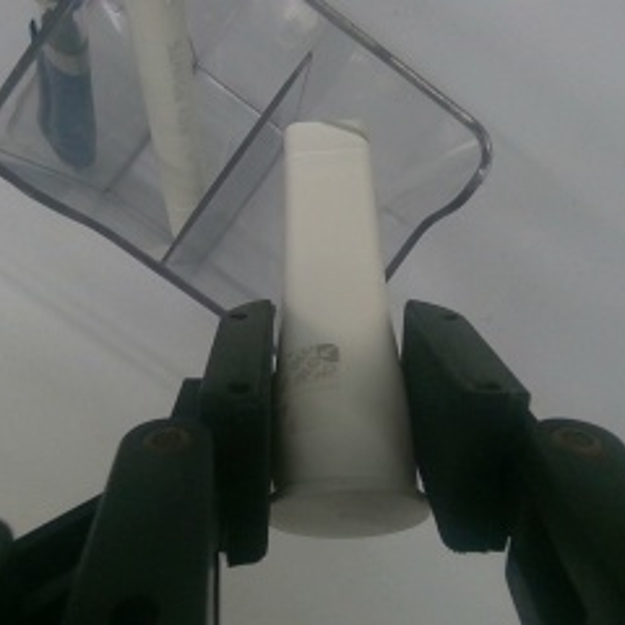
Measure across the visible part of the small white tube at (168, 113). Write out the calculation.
Actual size ~ 1.1 cm
Opposite edges: (150, 117), (196, 108)
Size in pixels = sqrt((196 - 150)**2 + (117 - 108)**2) = 47 px
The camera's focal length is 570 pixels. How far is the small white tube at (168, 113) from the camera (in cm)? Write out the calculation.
Distance = focal length * actual size / size in pixels = 570 * 1.1 / 47 = 13.3 cm
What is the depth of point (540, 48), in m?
0.21
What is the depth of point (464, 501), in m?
0.07
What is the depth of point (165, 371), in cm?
21.2
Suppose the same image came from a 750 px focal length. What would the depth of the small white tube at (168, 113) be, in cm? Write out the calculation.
Distance = focal length * actual size / size in pixels = 750 * 1.1 / 47 = 17.6 cm
